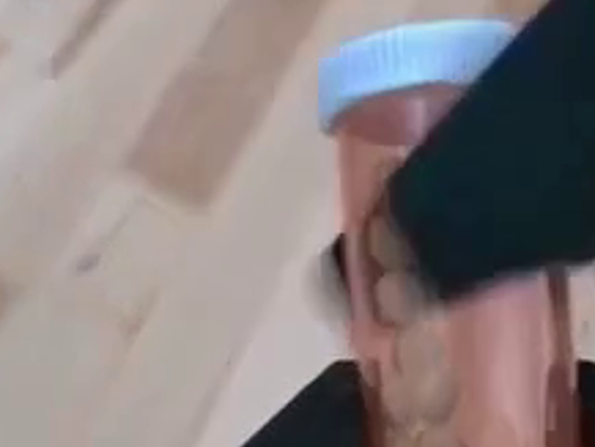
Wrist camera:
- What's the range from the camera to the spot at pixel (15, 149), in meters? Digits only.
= 0.410
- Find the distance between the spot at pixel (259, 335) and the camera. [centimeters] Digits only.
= 41.4
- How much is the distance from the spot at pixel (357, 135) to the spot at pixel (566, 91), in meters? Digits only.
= 0.023
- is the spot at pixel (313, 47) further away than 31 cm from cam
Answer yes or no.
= Yes
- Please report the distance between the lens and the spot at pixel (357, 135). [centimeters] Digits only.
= 9.4
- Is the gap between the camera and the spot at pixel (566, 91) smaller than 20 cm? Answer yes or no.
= Yes
